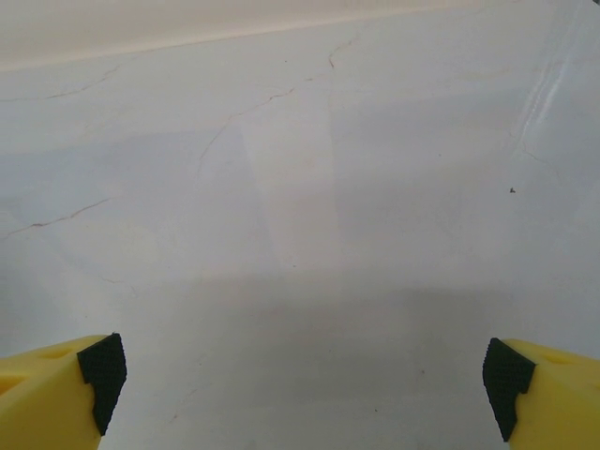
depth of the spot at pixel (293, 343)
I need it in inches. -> 6.6 inches.
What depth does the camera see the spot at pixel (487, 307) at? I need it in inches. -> Looks like 6.6 inches.
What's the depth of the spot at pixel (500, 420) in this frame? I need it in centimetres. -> 8.8 centimetres, roughly.
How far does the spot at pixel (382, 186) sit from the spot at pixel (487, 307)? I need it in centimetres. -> Estimated: 8.9 centimetres.
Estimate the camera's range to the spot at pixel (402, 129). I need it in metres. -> Somewhere near 0.252 metres.
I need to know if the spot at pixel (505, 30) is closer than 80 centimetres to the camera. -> Yes
